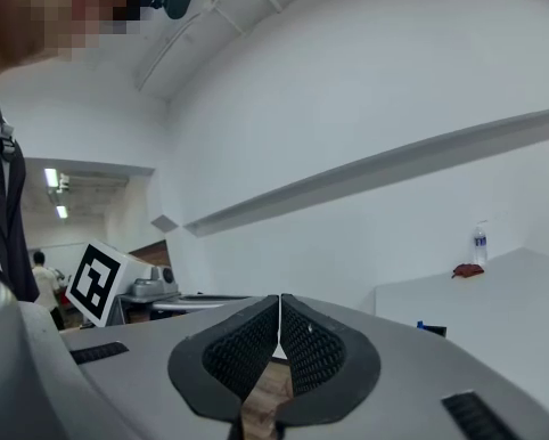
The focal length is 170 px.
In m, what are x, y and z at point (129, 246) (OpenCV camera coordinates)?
(-2.415, 0.473, 2.363)

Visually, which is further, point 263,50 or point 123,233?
point 123,233

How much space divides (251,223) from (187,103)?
1.283 metres

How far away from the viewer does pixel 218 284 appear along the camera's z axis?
4.433 feet

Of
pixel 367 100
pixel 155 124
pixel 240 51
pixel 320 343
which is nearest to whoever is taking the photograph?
pixel 320 343

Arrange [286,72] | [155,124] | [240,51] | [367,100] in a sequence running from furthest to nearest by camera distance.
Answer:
[155,124] > [240,51] > [286,72] > [367,100]

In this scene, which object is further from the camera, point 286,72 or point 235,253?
point 235,253

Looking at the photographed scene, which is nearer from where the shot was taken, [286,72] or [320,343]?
[320,343]

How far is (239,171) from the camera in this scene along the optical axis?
1010 mm

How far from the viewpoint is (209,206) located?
1159mm

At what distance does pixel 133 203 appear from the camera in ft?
7.056

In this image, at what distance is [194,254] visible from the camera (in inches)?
54.14

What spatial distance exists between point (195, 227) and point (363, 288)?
132.7 centimetres

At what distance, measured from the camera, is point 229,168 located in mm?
1049

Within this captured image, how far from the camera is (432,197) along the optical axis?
0.654 metres

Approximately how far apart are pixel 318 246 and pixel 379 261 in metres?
0.337

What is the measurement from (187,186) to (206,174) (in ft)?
0.822

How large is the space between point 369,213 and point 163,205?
1472mm

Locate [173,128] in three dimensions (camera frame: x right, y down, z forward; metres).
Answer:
(-0.971, -0.872, 1.385)

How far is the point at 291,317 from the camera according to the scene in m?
0.092

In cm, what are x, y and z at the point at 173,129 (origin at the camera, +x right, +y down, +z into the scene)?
(-96.9, -86.0, 138.5)

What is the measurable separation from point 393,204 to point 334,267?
0.452 metres

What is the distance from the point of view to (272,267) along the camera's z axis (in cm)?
109.1
